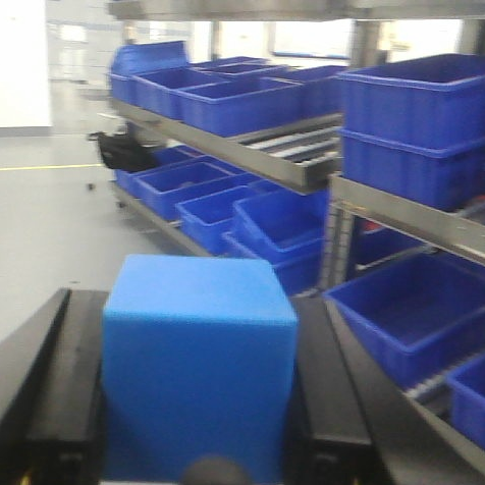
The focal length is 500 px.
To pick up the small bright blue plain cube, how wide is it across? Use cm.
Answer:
Around 3.3cm.
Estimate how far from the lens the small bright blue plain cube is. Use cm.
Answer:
Around 8.7cm.
